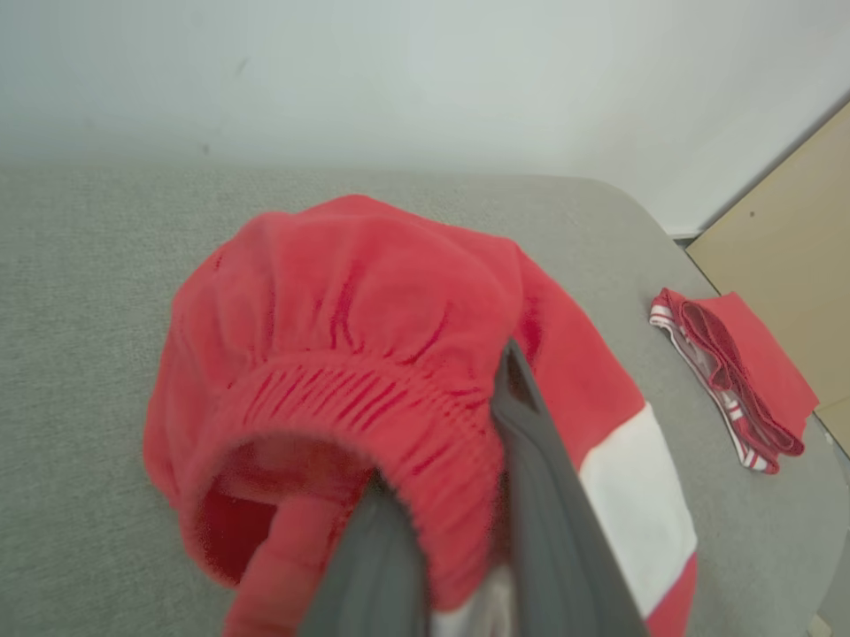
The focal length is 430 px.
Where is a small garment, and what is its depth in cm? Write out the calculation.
Position in the image: (752, 379)
Endpoints: (695, 300), (794, 455)
Size in the image = sqrt((794 - 695)**2 + (455 - 300)**2) = 184 px
True size ~ 15.3 cm
Distance = focal length * true size / size in the image = 430 * 15.3 / 184 = 35.8 cm
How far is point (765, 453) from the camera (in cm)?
34.7
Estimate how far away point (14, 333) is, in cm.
17.3
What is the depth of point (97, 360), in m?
0.181
